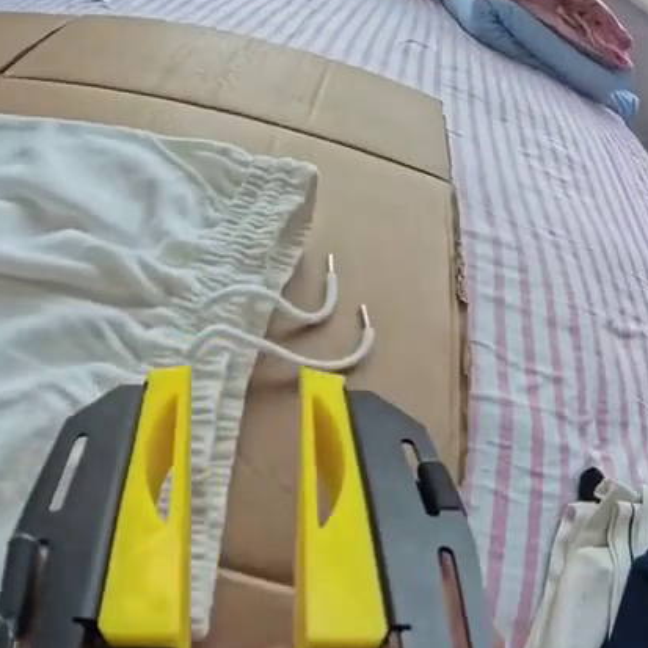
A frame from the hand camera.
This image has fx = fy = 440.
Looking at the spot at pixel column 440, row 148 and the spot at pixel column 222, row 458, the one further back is the spot at pixel column 440, row 148.
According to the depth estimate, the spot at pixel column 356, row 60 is 1063 millimetres from the camera.
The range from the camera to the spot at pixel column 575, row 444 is 557 millimetres.
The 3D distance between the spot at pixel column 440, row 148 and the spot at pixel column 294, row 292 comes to 522 millimetres.
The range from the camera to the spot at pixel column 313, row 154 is 702 millimetres.
